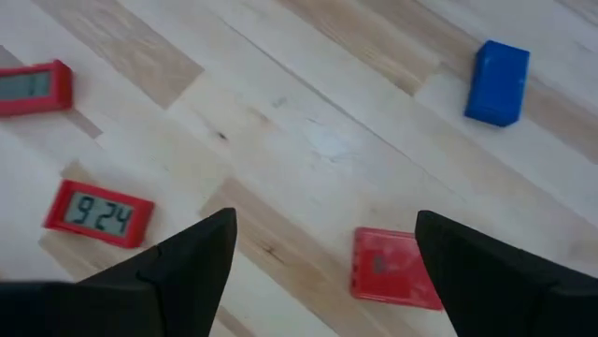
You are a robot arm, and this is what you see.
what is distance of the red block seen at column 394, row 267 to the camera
Roughly 19.1 cm.

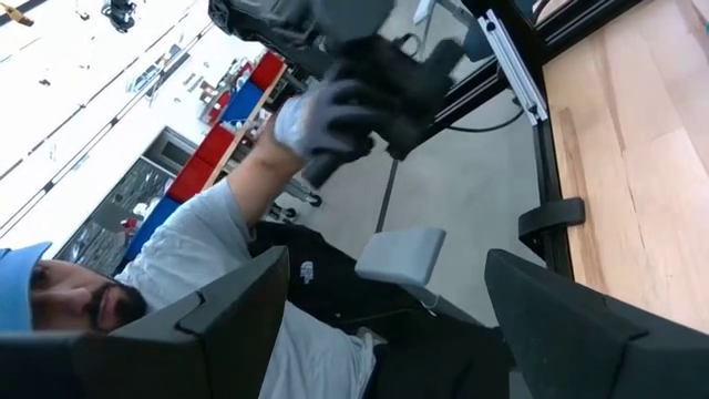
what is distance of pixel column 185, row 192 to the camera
Roughly 273.2 cm.

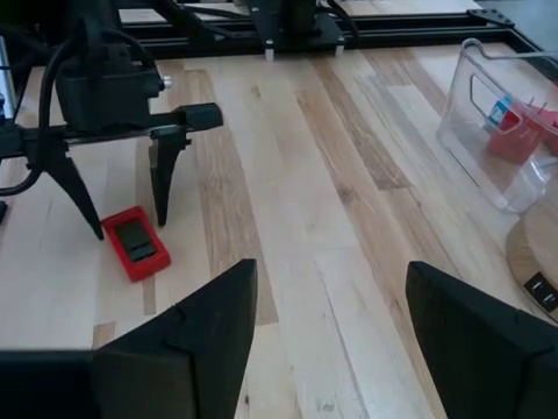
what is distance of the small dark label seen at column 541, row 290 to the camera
Roughly 29.7 cm.

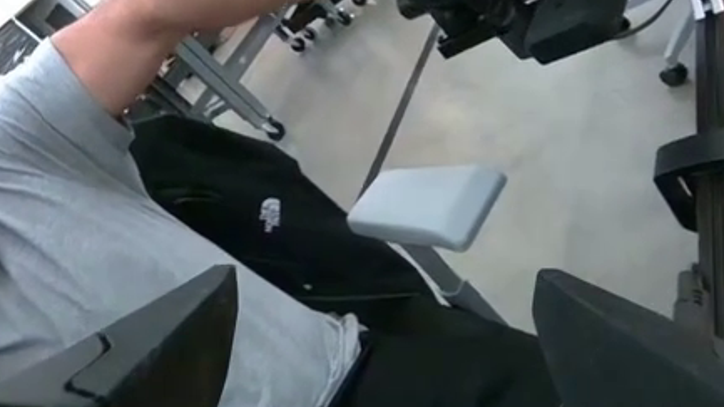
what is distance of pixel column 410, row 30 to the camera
Roughly 322.0 cm.

